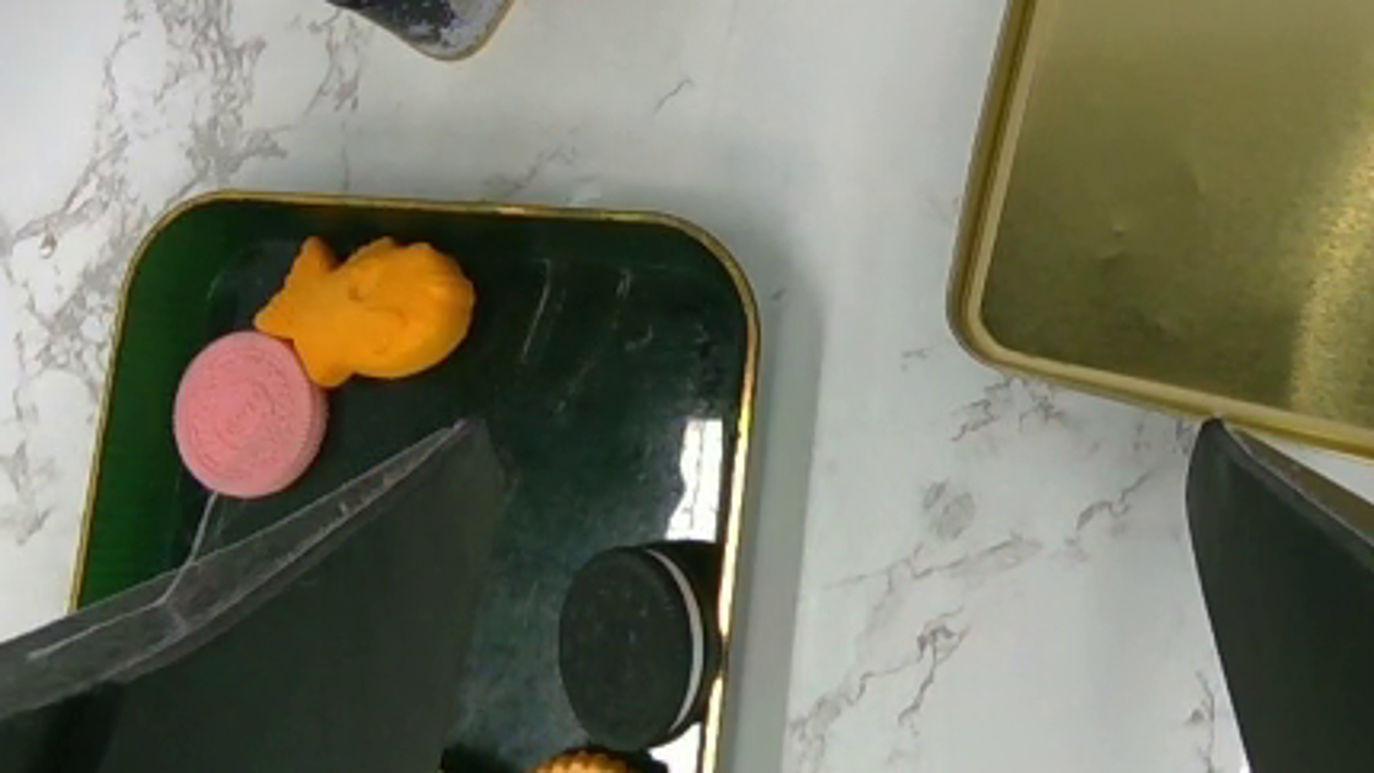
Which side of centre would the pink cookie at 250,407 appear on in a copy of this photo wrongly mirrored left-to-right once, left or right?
right

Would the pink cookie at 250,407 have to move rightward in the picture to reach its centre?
yes

